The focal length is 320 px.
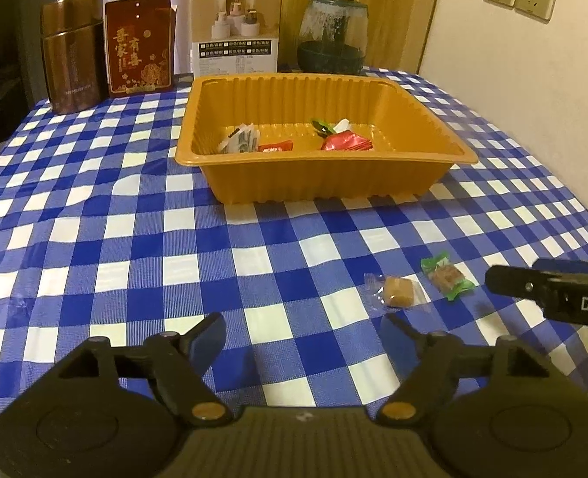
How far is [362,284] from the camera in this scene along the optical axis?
0.785 feet

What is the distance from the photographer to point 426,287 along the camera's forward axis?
242 millimetres

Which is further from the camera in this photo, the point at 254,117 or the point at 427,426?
the point at 254,117

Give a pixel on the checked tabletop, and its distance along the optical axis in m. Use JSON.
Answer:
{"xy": [95, 233], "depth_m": 0.246}

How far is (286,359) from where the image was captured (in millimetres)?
194

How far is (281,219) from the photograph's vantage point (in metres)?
0.28

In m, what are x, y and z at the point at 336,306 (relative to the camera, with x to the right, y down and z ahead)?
(0.030, 0.048, 0.226)

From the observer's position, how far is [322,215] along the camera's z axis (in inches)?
11.48

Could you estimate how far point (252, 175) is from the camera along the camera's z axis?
0.849ft

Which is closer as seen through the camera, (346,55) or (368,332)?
(368,332)

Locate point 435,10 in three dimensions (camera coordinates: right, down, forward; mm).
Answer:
(333, -548, 579)

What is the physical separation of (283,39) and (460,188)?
456 mm

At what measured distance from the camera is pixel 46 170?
0.30 m

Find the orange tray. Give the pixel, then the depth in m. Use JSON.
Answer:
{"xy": [417, 107], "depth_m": 0.350}

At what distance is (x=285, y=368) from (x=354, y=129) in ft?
1.10

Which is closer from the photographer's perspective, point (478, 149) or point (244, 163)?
point (244, 163)

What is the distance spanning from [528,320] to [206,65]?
1.727 ft

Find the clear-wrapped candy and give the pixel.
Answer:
[396, 292]

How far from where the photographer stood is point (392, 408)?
0.196 ft

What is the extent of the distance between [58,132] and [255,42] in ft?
1.07
